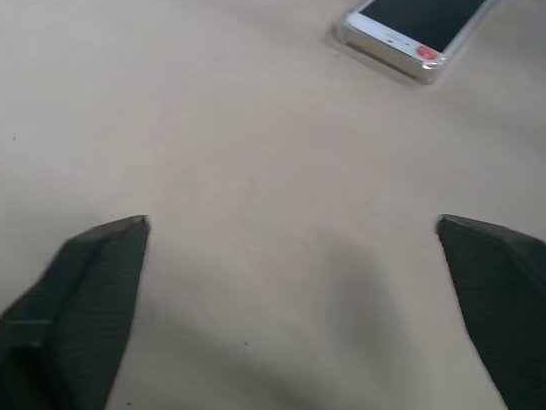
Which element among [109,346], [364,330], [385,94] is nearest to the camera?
[109,346]

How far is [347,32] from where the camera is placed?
18.1 cm

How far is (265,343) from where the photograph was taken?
107 mm

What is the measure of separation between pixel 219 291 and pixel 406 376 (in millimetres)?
56

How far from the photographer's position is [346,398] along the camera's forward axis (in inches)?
3.96

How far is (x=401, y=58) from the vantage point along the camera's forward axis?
0.576 ft

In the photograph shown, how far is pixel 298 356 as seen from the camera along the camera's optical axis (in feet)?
0.347

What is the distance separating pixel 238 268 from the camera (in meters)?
0.118

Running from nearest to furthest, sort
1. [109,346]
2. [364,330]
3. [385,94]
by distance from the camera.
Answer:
[109,346]
[364,330]
[385,94]

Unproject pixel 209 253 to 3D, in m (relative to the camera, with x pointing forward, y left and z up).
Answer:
(0.119, 0.019, -0.015)

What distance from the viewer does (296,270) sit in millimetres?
120

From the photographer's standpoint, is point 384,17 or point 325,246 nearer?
point 325,246

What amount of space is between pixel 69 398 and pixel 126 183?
77 millimetres

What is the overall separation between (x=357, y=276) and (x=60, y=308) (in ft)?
0.281

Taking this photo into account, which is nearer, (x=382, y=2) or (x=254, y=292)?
(x=254, y=292)

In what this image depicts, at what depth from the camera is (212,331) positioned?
0.106 meters

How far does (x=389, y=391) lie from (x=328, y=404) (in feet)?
0.054

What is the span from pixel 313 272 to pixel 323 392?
3.4 centimetres

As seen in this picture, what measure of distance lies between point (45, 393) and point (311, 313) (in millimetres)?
71

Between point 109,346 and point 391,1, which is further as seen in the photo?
point 391,1

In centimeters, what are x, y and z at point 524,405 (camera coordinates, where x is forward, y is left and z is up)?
(6.8, -4.3, -3.5)

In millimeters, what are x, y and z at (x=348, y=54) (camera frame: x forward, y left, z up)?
(189, -36, 71)

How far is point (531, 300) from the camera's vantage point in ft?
0.214
